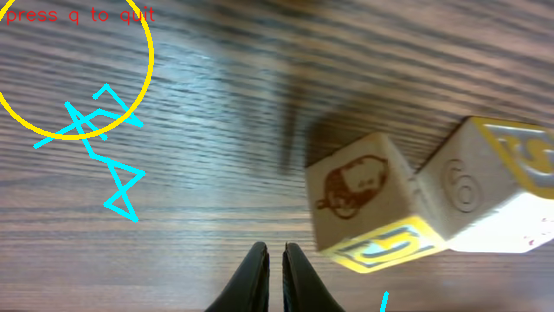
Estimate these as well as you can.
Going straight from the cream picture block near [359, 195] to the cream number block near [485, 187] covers 3.4 cm.
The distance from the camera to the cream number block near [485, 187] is 7.7 cm.
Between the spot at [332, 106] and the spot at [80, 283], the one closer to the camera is the spot at [332, 106].
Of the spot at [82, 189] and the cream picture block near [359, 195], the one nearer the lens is the cream picture block near [359, 195].
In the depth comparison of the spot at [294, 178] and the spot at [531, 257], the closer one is the spot at [294, 178].
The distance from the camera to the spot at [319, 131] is 8.7 cm.
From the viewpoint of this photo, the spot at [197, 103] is 7.6 cm away.
